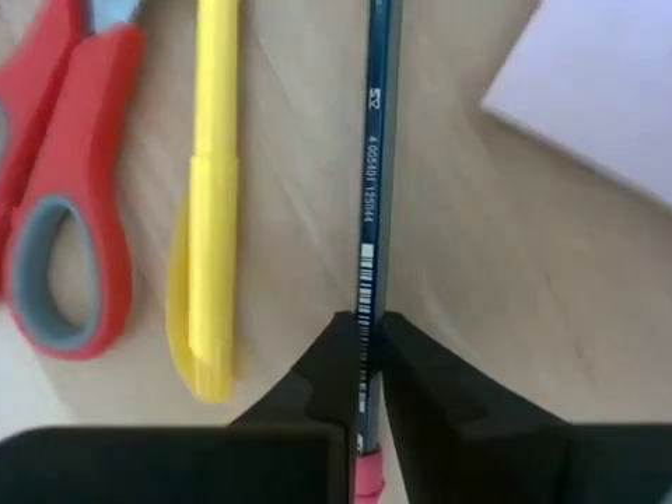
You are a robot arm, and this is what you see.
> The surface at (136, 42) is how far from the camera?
4.3 in.
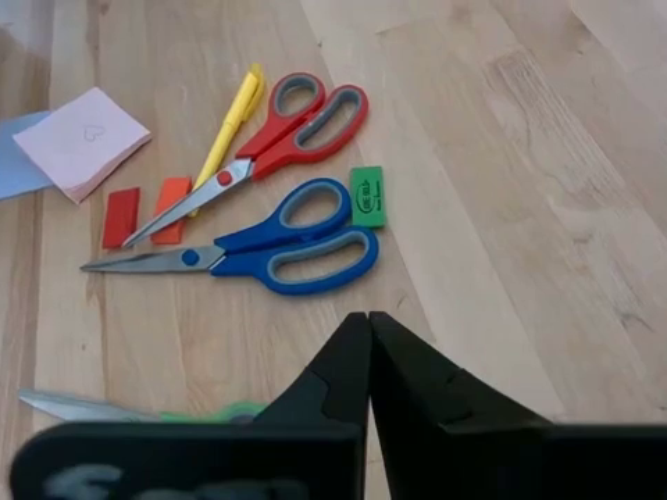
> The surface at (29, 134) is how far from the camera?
13.3 in.
